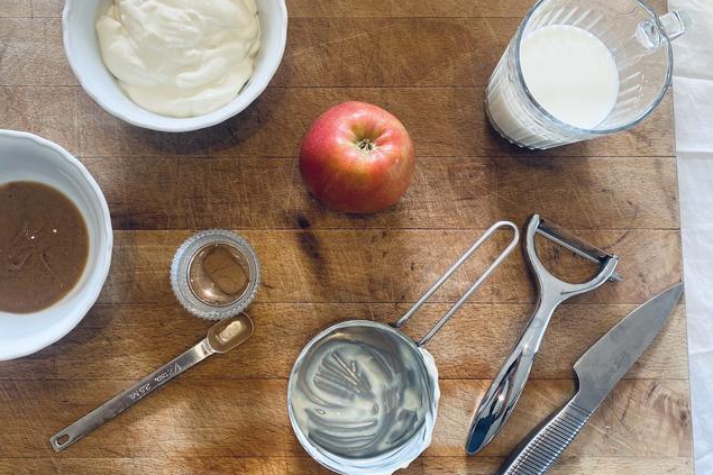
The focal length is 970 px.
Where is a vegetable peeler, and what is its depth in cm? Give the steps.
Position in the image: (535, 328)
Edge pixels: (474, 451), (577, 238)
Size in pixels = sqrt((577 - 474)^2 + (451 - 238)^2) = 237 px
Real size ≈ 15.4 cm
Distance from the camera = focal length * real size / size in pixels = 970 * 15.4 / 237 = 63.0 cm
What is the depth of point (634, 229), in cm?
65.8
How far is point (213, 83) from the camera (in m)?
0.621
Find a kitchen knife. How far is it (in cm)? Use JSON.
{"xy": [579, 404], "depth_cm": 62.9}
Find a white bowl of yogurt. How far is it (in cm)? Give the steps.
Position in the image: (171, 30)
Edge pixels: (63, 39), (285, 8)
Size in pixels = sqrt((285 - 63)^2 + (39 - 8)^2) = 224 px
Real size ≈ 14.3 cm
Distance from the camera = focal length * real size / size in pixels = 970 * 14.3 / 224 = 61.9 cm
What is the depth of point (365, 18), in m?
0.669
